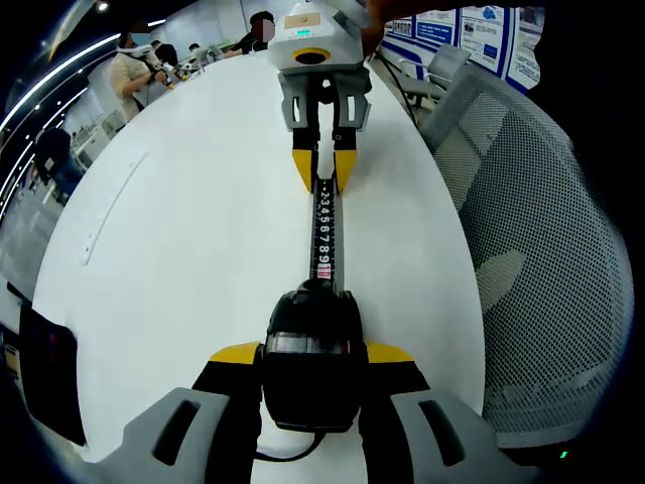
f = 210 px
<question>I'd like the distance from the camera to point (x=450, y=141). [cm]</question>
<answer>About 25 cm.</answer>
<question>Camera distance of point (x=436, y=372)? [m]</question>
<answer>About 0.14 m.</answer>
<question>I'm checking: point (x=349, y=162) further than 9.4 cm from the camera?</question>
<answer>Yes.</answer>
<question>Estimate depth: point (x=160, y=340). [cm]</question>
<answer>About 16 cm.</answer>
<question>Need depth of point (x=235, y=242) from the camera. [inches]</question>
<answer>About 8 in.</answer>
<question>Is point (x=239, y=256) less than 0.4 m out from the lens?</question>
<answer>Yes.</answer>
